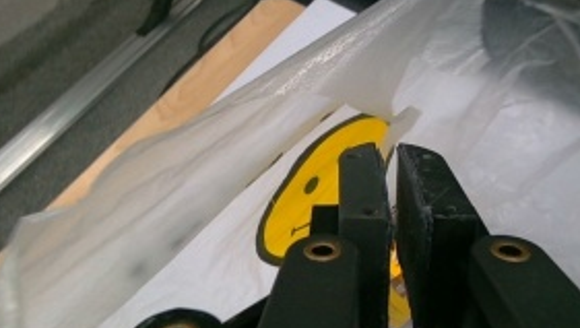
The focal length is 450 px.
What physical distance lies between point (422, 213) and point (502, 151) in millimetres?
354

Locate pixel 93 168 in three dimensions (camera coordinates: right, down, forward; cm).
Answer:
(-18.3, 0.4, 44.7)

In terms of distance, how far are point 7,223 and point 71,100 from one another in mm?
366

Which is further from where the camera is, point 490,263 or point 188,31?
point 188,31

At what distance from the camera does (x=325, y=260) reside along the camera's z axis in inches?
2.82

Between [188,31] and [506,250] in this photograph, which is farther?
[188,31]

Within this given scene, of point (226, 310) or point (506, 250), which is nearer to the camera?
point (506, 250)

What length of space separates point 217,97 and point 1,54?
48.30 inches

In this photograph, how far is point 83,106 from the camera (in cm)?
129.2

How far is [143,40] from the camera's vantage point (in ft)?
4.649

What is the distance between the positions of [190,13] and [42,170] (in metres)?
0.642

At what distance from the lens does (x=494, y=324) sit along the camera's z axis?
6.1 centimetres

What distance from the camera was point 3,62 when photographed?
4.550 ft

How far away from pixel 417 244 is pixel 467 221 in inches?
0.44

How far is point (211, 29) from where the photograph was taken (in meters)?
1.437

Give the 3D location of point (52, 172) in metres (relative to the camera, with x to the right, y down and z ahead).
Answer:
(-0.591, 0.022, 1.200)

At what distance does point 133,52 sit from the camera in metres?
1.391

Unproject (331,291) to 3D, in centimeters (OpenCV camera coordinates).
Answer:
(0.6, 1.9, 6.5)

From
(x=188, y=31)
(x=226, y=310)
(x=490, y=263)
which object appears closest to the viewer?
(x=490, y=263)

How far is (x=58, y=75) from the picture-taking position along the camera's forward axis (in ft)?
4.461

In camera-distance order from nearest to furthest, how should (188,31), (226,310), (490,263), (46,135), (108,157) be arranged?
1. (490,263)
2. (226,310)
3. (108,157)
4. (46,135)
5. (188,31)

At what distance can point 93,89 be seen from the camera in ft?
4.341

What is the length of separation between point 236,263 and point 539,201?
0.268 meters
